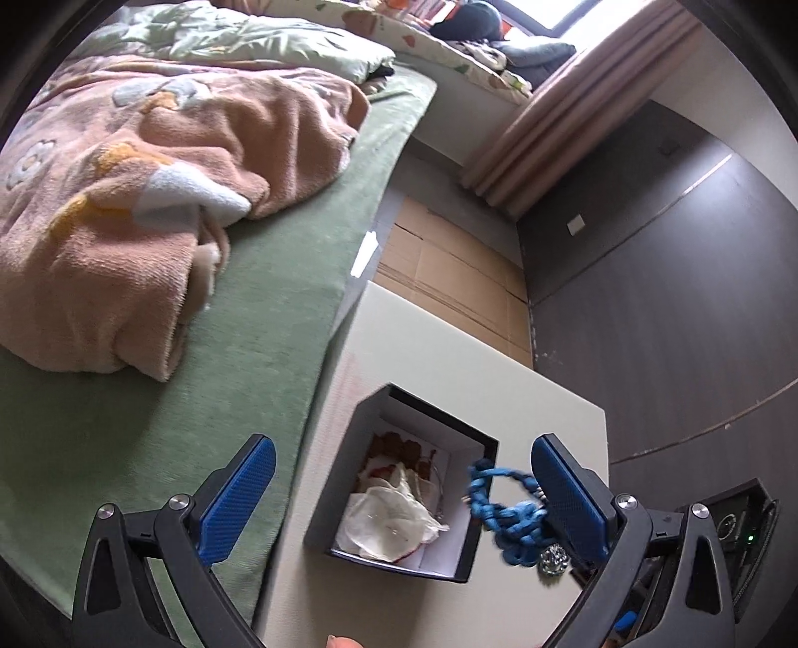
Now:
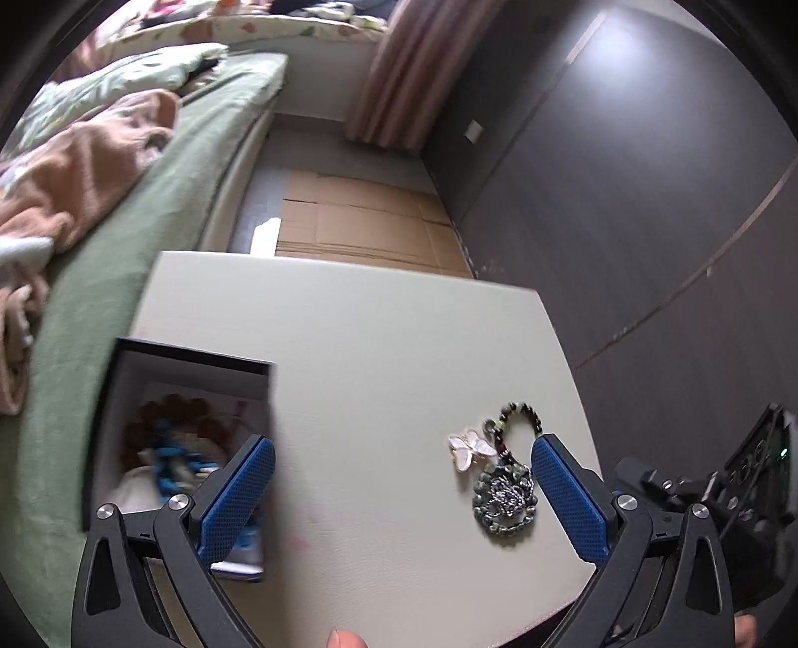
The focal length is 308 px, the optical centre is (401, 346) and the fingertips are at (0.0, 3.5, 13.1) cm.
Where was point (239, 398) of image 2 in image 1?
[433, 447]
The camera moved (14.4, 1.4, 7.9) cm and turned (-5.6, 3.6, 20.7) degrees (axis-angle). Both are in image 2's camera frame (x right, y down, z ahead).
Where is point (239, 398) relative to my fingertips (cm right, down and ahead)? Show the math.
In image 1: (433, 447)
Lens distortion: too large to triangulate
Estimated depth ≈ 18.2 cm
Right of the camera ≈ -10.8 cm
Down from the camera ≈ 3.4 cm
From the fingertips = (right, down, depth) - fingertips = (-10.8, 3.4, 18.2) - (0.0, 3.5, 13.1) = (-10.8, -0.1, 5.1) cm
Between the fingers? no
